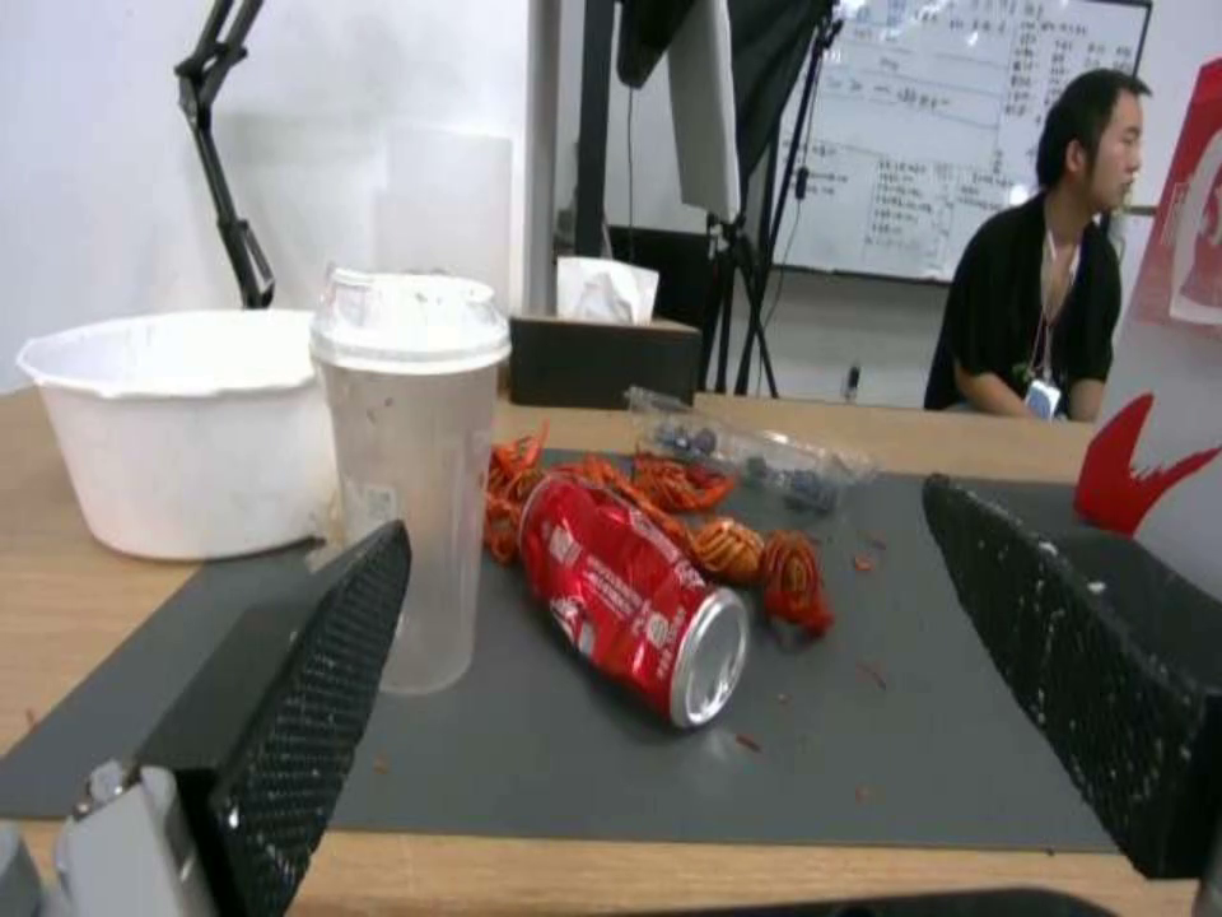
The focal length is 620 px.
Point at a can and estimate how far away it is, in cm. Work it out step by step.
Location: (629, 600)
Edge pixels: (524, 507), (733, 691)
Span in pixels = sqrt((733 - 524)^2 + (691 - 507)^2) = 278 px
Real span ≈ 14.3 cm
Depth = focal length * real span / span in pixels = 620 * 14.3 / 278 = 31.9 cm
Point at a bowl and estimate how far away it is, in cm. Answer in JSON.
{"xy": [180, 427], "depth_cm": 35.2}
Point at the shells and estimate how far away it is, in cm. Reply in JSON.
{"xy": [714, 534], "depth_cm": 41.4}
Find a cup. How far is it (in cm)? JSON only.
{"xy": [411, 471], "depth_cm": 26.2}
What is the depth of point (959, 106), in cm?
250.0
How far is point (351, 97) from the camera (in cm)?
75.8
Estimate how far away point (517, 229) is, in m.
0.79
